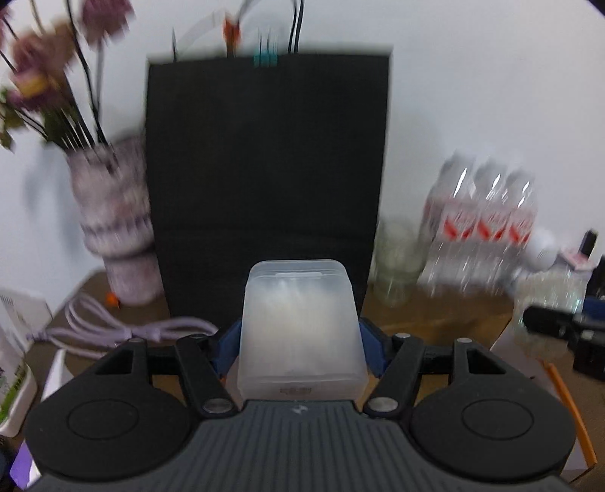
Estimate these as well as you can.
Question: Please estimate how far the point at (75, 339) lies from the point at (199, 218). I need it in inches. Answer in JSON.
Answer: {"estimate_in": 10.3}

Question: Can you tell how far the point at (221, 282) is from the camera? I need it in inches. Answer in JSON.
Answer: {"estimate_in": 12.9}

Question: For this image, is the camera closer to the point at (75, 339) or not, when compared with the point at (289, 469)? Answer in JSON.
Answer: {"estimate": false}

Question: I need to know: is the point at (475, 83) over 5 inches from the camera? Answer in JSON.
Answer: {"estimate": true}

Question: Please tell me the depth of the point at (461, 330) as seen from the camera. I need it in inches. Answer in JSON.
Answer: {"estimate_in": 10.7}

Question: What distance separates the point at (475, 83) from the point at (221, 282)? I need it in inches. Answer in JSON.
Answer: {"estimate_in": 17.5}

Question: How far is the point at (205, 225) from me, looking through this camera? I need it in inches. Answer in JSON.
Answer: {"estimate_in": 11.6}

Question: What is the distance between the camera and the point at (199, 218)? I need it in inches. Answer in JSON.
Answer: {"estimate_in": 11.5}

